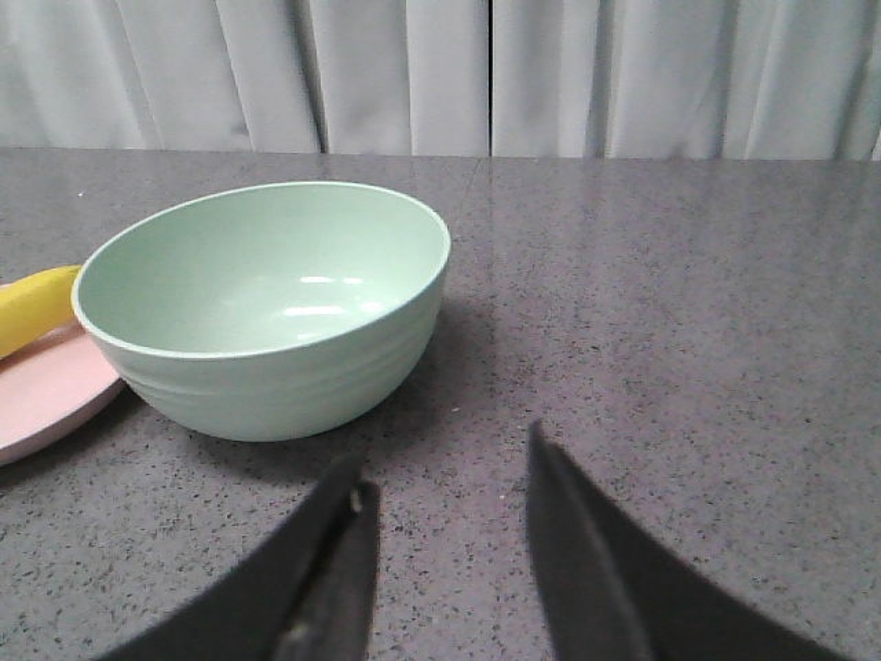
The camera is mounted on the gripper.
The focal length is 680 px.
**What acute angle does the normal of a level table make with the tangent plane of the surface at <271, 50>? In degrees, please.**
3 degrees.

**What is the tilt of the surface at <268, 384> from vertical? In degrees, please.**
15 degrees.

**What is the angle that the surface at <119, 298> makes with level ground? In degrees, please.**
73 degrees.

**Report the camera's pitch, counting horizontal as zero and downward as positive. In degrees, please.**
34 degrees.

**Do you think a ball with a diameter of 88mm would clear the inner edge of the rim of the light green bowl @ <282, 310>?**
Yes.

